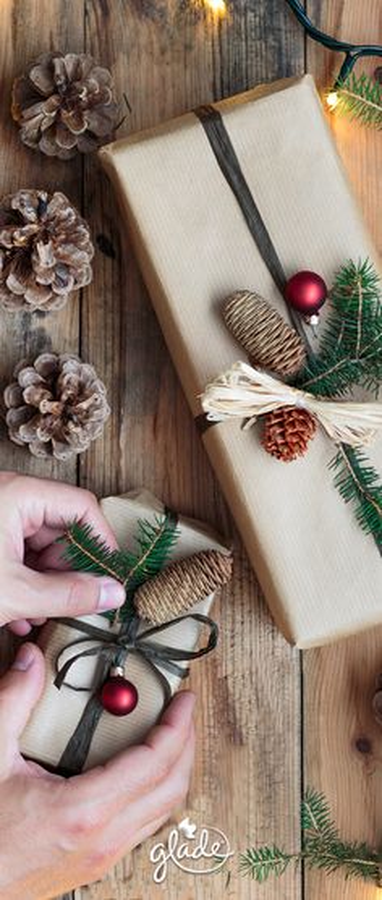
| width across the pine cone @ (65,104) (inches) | 2.5 |
